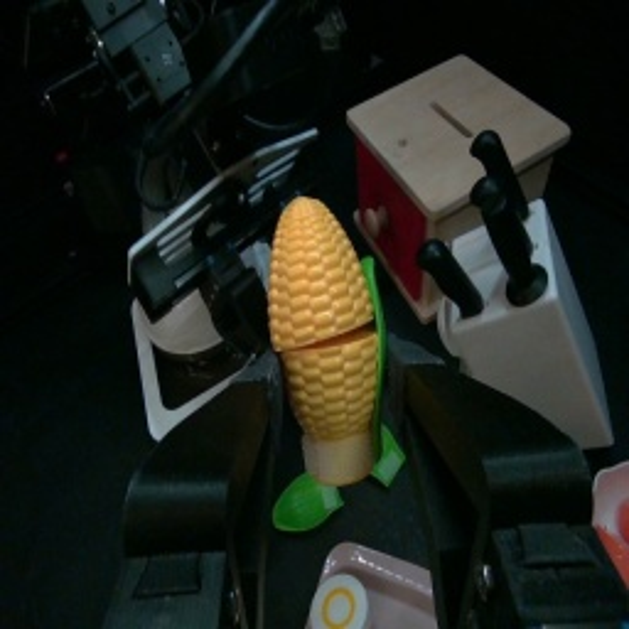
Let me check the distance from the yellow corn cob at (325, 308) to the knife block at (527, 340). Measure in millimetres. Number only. 176
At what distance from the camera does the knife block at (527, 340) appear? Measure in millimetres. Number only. 238
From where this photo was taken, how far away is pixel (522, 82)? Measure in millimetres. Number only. 459
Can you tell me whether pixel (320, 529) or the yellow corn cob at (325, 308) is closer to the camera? yellow corn cob at (325, 308)
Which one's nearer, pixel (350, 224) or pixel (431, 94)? pixel (431, 94)
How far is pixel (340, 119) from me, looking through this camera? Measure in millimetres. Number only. 595
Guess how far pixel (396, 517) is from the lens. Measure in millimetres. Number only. 292
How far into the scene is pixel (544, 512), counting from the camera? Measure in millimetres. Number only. 71
